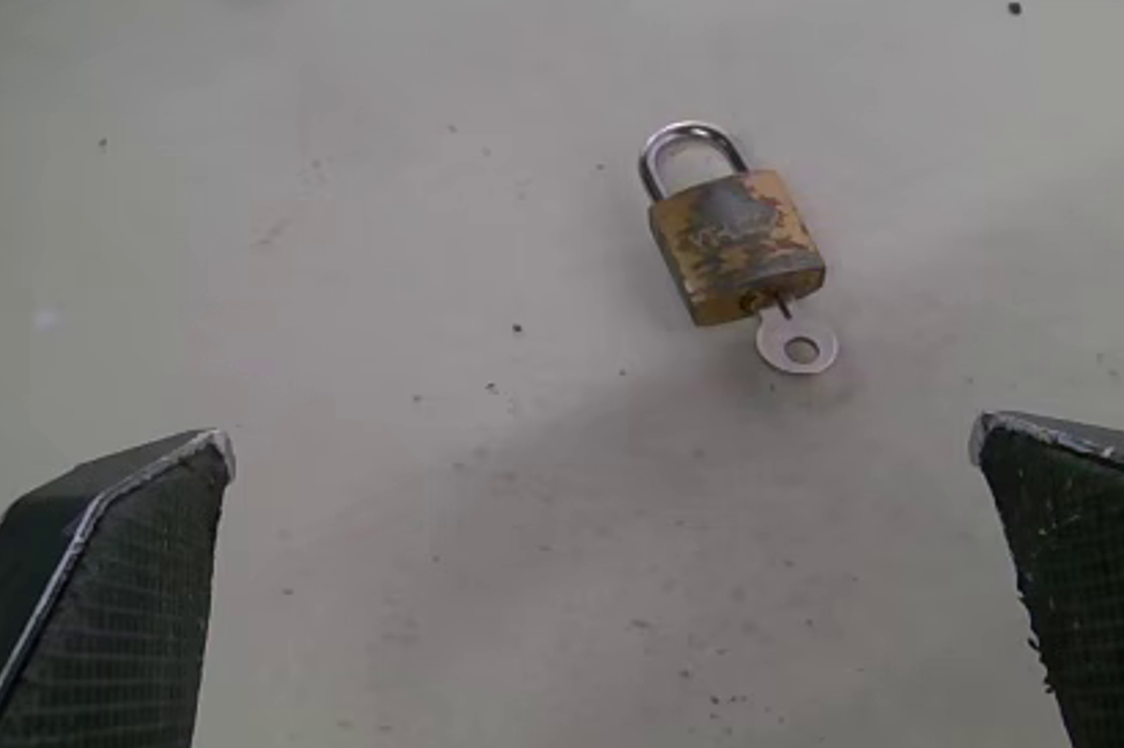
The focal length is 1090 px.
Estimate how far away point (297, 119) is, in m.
0.23
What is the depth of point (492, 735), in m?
0.16
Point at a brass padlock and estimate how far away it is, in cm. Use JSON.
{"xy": [736, 239], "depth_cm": 19.0}
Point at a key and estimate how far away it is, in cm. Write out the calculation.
Location: (793, 341)
Opposite edges: (758, 319), (830, 365)
Size in the image = √((830 - 758)² + (365 - 319)²) = 85 px
True size ≈ 1.5 cm
Distance = focal length · true size / size in the image = 1090 · 1.5 / 85 = 19.2 cm
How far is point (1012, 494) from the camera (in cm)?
9.8
